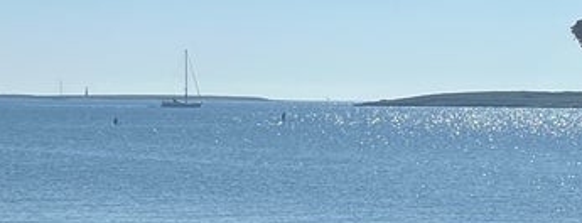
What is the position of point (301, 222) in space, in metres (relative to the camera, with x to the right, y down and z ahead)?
(0.23, 2.54, 32.10)

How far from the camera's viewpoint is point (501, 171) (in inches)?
2494

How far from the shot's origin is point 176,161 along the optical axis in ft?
216

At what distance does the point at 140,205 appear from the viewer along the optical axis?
37.2 m

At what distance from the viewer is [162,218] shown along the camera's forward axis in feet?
106

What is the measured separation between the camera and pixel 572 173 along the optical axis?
2509 inches

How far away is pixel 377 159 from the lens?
73768 mm

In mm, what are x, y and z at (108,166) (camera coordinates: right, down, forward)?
(-7867, 2367, 60336)

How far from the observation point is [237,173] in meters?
56.3

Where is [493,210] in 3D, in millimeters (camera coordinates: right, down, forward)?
(5550, 2706, 38395)

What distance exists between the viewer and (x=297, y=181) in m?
51.2

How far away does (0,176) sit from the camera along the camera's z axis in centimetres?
5268
